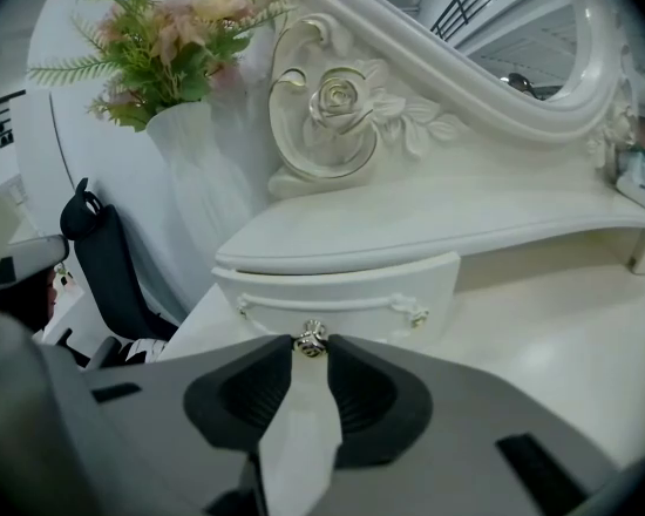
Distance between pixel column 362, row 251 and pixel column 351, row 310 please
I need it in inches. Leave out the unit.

1.8

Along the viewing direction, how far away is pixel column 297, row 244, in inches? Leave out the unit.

4.8

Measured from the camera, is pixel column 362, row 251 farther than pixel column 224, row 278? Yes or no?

No.

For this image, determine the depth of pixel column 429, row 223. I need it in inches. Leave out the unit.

4.2

